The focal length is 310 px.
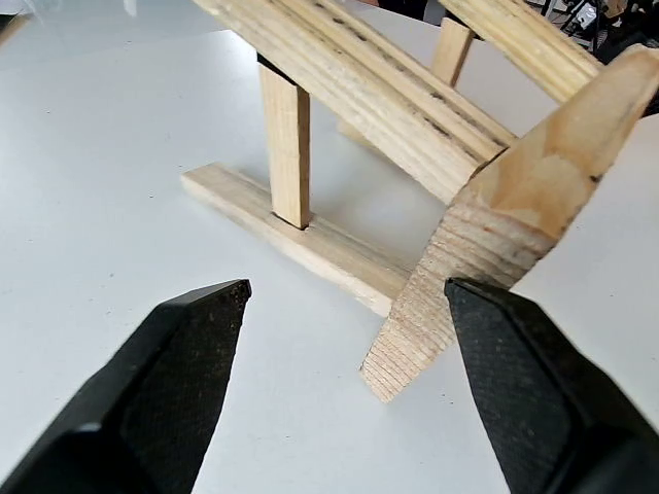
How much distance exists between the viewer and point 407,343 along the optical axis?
0.135 meters

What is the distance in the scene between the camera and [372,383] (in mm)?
178

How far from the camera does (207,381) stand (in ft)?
0.244

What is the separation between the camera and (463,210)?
93 millimetres

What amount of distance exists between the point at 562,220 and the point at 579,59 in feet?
0.564

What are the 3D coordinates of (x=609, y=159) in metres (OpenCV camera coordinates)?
(0.066, -0.026, 0.076)

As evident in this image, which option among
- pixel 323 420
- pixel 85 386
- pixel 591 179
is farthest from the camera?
pixel 323 420

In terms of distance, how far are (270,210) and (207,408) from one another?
0.193 metres

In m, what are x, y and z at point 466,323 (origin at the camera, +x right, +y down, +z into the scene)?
(0.035, 0.016, 0.085)

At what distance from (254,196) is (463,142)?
0.622 feet

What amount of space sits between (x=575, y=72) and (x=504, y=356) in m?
0.202

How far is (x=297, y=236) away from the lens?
0.234 meters

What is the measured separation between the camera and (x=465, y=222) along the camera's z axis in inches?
3.61

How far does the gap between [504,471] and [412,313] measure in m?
0.059

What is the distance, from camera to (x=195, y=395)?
0.225ft

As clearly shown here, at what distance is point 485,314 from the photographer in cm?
7.5

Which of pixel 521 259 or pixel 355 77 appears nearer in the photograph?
pixel 521 259

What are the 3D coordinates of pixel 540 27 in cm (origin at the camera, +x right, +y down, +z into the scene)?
(12.4, -14.8, 19.1)

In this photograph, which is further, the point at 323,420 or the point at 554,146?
the point at 323,420

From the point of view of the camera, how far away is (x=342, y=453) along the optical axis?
158 millimetres

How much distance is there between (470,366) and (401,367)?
0.228 feet

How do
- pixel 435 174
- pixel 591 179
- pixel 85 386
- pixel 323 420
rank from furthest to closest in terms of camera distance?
1. pixel 323 420
2. pixel 435 174
3. pixel 591 179
4. pixel 85 386

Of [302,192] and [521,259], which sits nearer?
[521,259]
